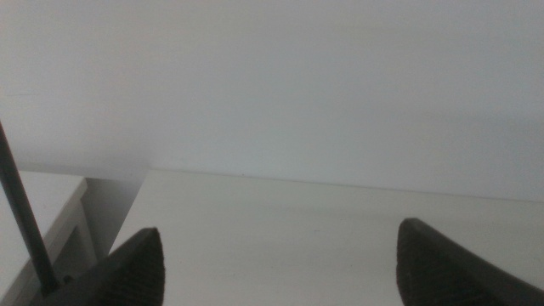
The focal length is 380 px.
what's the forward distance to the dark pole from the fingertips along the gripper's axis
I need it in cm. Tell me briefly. Roughly 28.7 centimeters ahead of the tips.
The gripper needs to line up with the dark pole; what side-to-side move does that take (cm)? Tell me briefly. 29.0 centimeters to the left.
